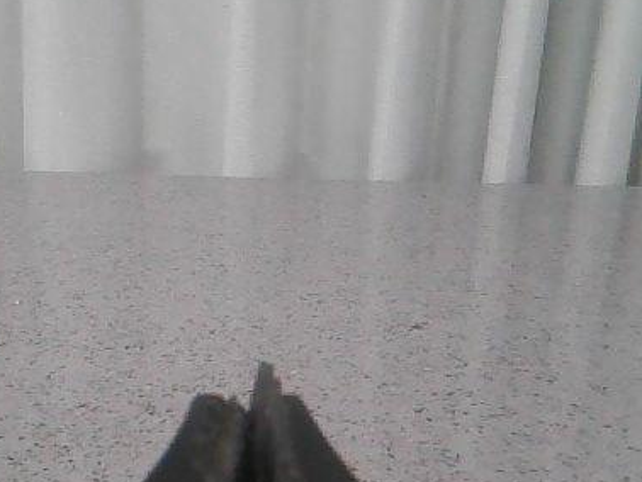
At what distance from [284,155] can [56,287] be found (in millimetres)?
341

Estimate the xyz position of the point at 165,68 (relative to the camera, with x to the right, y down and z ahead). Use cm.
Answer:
(-13.6, -15.1, 72.4)

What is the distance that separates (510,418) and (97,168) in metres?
0.49

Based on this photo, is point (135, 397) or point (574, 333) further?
point (574, 333)

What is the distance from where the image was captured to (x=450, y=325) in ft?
1.44

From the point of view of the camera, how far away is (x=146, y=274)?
0.48 meters

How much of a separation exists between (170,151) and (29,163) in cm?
12.5

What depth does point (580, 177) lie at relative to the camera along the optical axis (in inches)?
31.07

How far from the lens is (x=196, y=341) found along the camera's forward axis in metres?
0.40

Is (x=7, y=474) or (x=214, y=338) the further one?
(x=214, y=338)

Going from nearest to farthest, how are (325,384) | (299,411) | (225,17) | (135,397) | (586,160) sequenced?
(299,411) < (135,397) < (325,384) < (225,17) < (586,160)

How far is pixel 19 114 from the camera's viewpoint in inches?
28.13

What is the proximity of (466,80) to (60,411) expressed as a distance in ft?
1.75

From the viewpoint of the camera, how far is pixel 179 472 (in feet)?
0.31

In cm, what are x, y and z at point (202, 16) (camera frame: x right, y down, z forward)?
(-10.1, -19.2, 71.1)

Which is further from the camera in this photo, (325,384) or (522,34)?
(522,34)

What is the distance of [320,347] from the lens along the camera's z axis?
0.40 metres

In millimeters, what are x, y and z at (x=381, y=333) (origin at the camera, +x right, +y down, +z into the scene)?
(30, 47, 423)

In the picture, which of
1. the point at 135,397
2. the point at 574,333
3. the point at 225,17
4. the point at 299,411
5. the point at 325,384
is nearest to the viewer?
the point at 299,411

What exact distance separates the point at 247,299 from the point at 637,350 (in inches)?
7.80

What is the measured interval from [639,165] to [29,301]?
0.59 metres

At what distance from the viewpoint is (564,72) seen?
765mm

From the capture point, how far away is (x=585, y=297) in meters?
0.49
